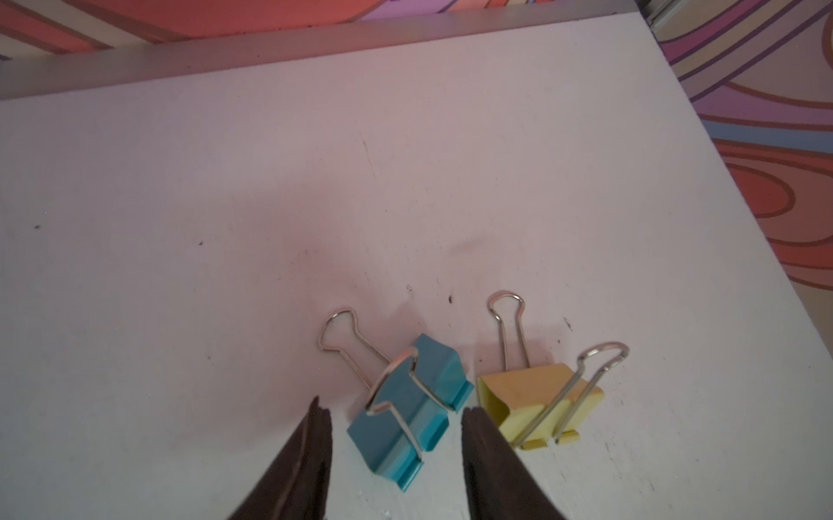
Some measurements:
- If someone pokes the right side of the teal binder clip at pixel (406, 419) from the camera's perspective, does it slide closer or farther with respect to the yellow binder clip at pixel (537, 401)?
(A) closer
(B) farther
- (B) farther
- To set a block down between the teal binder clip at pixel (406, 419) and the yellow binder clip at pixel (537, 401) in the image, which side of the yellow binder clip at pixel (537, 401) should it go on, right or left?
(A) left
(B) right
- (A) left
